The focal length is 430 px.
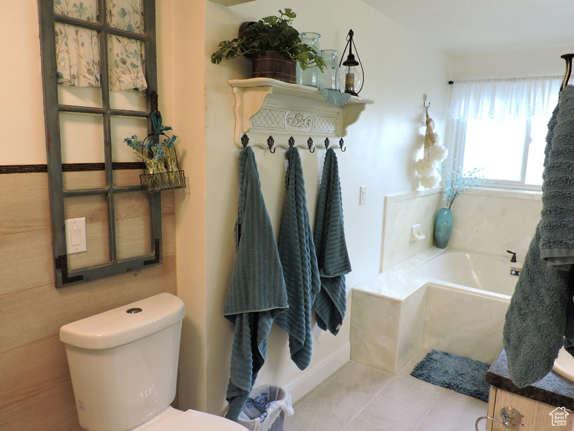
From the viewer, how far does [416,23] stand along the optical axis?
2.80 metres

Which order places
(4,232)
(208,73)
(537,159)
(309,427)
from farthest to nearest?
(537,159) → (309,427) → (208,73) → (4,232)

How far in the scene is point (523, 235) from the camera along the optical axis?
12.0 feet

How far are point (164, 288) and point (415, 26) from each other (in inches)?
92.5

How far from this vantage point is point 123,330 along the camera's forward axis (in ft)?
4.40

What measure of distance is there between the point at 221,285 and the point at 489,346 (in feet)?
6.35

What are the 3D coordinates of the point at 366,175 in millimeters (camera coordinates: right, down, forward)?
(493, -249, 2668)

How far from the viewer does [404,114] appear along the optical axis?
3.07 m

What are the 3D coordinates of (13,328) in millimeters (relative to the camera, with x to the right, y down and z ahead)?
(-818, 336, 1283)

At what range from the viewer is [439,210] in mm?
3939

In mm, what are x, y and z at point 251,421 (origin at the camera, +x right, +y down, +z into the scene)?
(-143, 836, 1747)

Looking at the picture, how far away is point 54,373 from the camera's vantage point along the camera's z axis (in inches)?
55.3

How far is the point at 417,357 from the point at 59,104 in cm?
253

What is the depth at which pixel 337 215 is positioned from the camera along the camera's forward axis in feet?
7.27

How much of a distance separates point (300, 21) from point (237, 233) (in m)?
1.04

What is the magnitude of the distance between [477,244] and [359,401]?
2165mm

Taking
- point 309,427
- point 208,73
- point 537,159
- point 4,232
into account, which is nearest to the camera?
point 4,232

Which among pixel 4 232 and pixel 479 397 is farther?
pixel 479 397

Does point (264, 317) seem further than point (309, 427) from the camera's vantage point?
No

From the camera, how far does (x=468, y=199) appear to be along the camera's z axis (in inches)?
152

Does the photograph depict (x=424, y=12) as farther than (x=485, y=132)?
No

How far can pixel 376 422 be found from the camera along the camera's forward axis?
216 cm

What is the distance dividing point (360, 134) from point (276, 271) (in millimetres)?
1174
